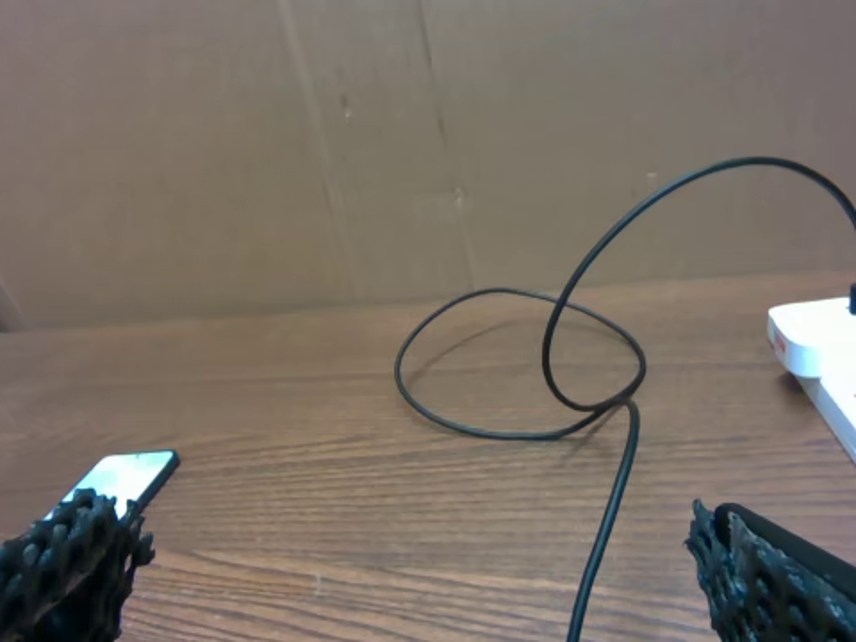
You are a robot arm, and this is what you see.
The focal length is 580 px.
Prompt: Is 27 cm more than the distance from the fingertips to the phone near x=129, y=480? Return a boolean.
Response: false

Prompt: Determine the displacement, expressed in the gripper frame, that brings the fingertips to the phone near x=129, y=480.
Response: left: 23.1 cm; down: 22.7 cm; forward: 27.8 cm

